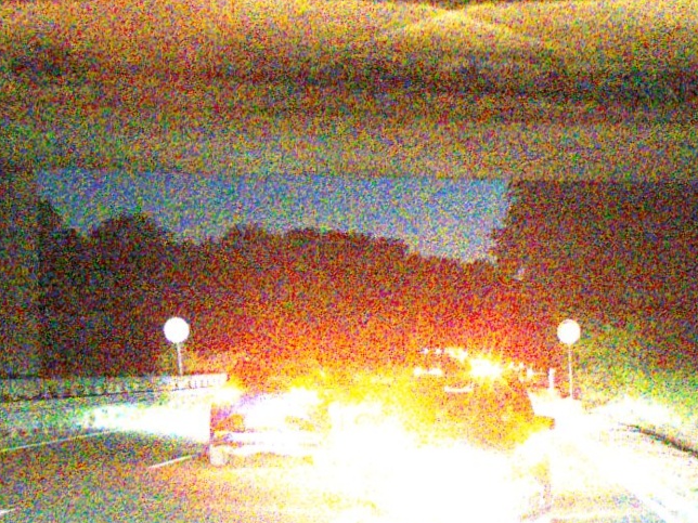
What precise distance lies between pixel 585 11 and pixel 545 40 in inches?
100

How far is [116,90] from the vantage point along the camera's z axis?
2696 centimetres

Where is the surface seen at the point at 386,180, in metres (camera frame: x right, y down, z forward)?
(0.98, -2.00, 45.69)

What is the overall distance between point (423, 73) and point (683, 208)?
4466 centimetres

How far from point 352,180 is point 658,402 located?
557 inches

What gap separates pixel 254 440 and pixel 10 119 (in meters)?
6.86

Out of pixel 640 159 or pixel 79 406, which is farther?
pixel 79 406

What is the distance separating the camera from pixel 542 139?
3224 centimetres

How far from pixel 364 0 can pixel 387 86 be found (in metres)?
7.55

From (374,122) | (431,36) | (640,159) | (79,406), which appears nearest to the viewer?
(431,36)

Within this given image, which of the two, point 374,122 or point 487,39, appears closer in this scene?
point 487,39

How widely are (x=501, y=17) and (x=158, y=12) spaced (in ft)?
13.6

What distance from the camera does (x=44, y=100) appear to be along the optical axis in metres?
27.2

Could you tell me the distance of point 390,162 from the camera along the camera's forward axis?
38.9 m

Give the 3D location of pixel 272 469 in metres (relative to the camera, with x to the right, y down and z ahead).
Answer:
(-1.18, 3.07, 27.16)

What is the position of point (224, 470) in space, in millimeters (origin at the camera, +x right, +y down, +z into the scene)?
(-1891, 3054, 26982)

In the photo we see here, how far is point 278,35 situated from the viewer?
23345mm

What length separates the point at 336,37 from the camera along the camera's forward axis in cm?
2342

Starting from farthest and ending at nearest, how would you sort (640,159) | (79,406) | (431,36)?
(79,406), (640,159), (431,36)

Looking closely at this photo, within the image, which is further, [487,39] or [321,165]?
[321,165]

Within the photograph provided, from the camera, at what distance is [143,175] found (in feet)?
146

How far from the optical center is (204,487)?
23.3 meters

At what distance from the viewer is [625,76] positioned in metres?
29.0
